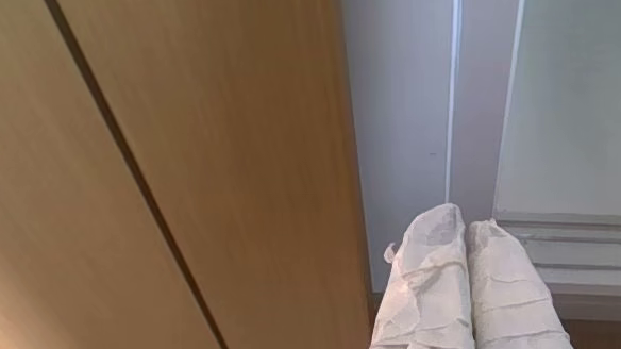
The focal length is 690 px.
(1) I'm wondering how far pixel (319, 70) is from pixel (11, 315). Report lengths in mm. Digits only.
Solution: 454
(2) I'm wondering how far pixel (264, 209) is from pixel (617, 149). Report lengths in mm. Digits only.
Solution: 588
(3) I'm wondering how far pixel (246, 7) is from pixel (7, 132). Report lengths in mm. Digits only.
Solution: 203
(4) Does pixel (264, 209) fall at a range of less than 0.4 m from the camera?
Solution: nope
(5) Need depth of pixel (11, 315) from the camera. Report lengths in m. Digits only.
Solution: 0.700
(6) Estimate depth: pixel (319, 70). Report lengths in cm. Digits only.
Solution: 42.0
